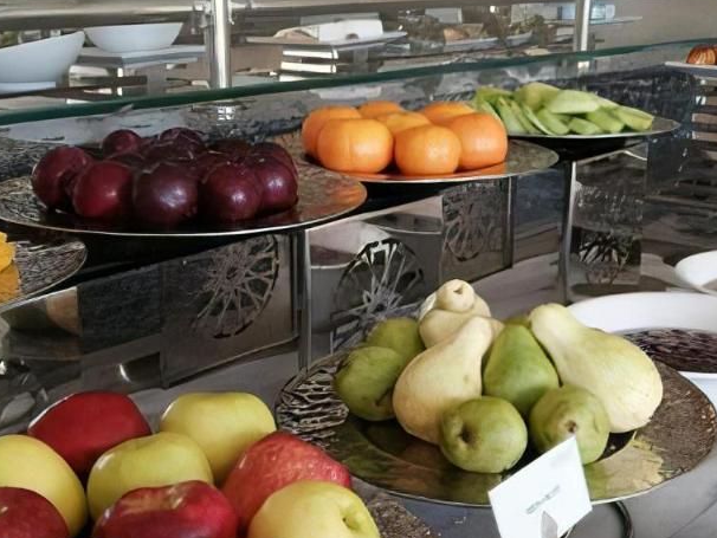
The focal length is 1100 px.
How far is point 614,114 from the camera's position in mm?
1242

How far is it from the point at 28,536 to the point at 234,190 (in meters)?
0.40

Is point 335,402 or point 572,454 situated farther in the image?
point 335,402

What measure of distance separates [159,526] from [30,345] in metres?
0.36

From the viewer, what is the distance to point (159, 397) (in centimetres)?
94

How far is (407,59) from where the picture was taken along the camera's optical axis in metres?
1.07

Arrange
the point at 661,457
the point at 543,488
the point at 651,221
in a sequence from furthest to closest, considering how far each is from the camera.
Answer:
the point at 651,221
the point at 661,457
the point at 543,488

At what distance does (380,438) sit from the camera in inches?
25.1

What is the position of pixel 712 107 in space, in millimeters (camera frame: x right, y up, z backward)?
(505, 230, -1585)

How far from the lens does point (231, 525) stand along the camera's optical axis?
450 mm

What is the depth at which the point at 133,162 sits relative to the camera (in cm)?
84

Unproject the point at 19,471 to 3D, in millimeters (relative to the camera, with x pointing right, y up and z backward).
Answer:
(-149, -89, -482)

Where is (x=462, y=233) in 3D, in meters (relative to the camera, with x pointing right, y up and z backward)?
(0.12, 0.04, -1.27)

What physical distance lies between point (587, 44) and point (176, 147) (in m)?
0.67

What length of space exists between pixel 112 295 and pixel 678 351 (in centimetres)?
43

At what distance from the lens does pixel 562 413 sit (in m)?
0.59

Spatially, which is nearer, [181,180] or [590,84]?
[181,180]

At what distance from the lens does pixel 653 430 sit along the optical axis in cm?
66

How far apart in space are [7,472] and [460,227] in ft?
2.75

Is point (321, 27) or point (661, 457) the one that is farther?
point (321, 27)

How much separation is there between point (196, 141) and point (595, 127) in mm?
491

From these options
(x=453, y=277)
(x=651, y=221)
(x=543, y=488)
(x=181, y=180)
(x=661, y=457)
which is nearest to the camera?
(x=543, y=488)

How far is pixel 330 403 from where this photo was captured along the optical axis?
2.25 ft
